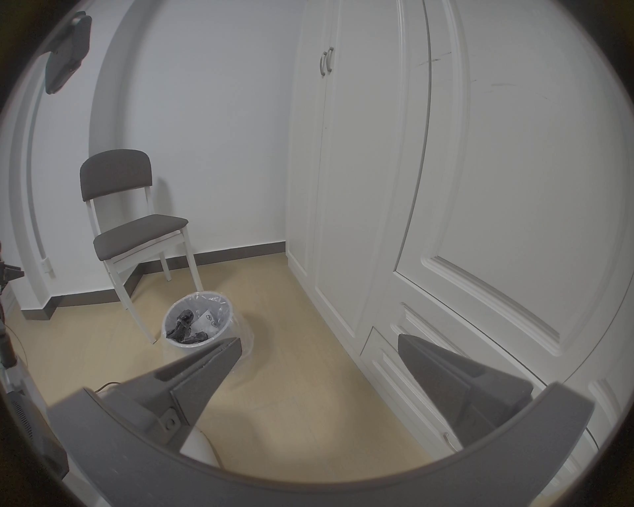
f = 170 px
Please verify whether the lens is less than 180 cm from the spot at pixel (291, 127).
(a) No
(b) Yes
b

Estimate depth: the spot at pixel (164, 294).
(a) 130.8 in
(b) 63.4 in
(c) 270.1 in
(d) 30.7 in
d

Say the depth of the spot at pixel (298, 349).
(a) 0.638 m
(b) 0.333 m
a

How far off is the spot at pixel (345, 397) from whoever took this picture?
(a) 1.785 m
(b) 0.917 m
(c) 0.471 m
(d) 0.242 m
c

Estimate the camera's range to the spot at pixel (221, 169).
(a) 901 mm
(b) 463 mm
a

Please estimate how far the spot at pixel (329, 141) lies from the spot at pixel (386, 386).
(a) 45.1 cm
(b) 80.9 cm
b

